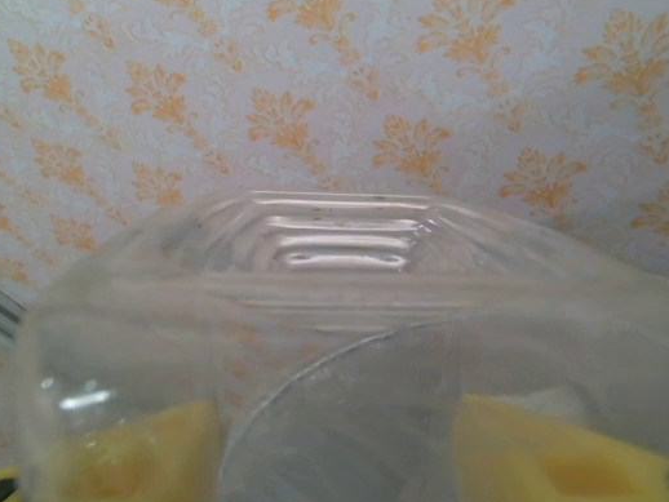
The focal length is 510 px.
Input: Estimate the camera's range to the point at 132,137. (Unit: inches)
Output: 15.9
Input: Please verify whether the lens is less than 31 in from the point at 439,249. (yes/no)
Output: Yes.
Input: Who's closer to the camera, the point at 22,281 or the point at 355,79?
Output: point at 355,79
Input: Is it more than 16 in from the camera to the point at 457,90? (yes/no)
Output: No.
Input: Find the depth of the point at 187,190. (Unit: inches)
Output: 17.0
